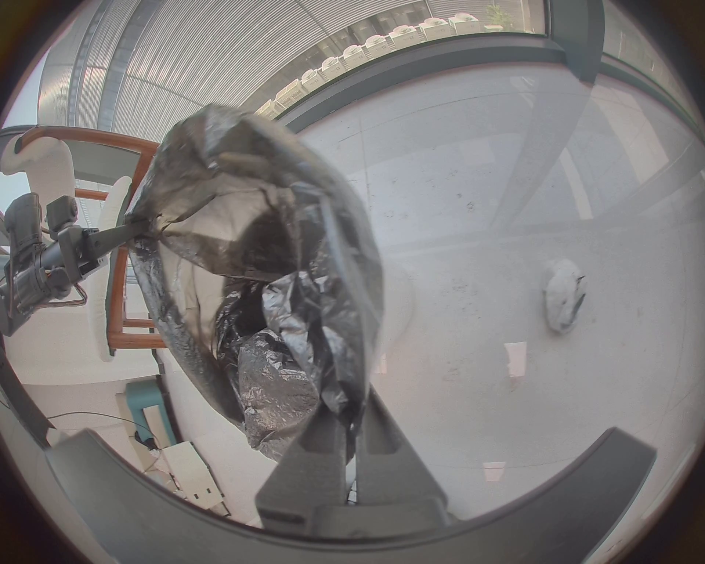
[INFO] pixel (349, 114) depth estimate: 43.8 centimeters.
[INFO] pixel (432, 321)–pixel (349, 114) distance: 58.4 centimeters.
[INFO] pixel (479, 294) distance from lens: 28.8 centimeters.
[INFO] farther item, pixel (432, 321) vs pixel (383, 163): Pixel (383, 163).
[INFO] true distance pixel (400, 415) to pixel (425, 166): 51.3 centimeters.
